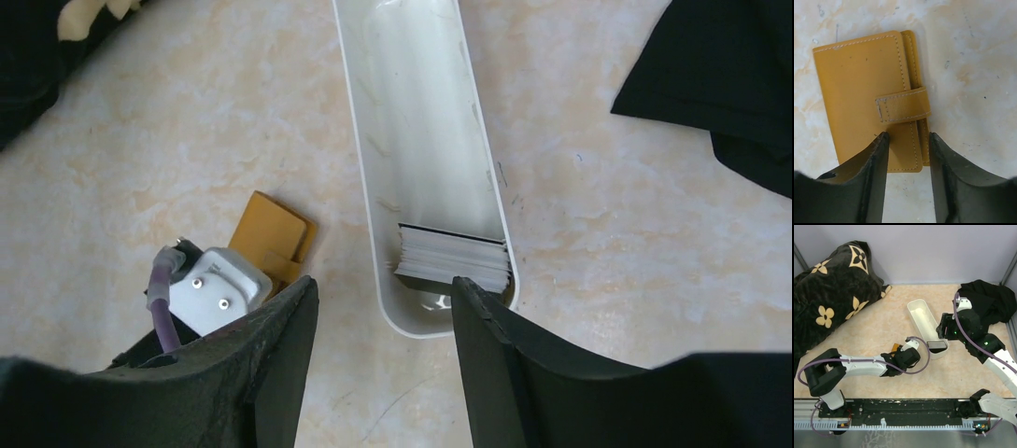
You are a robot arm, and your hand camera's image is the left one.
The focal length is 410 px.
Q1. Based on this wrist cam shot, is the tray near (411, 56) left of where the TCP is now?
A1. No

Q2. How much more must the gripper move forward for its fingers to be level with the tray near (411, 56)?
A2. About 0.310 m

